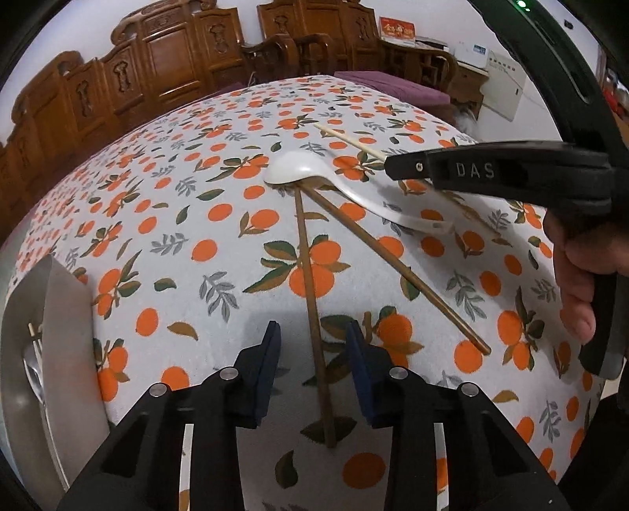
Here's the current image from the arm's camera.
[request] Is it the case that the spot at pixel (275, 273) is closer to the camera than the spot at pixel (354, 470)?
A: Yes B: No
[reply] B
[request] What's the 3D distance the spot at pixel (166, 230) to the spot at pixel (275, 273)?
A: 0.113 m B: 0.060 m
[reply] A
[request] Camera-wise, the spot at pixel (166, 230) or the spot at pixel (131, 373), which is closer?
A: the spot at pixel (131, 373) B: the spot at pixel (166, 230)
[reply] A
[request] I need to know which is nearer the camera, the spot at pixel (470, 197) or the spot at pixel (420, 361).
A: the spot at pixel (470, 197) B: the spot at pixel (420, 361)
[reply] B
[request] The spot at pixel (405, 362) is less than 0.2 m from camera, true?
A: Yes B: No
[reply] A
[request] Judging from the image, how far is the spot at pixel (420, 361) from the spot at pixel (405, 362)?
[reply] 0.009 m.
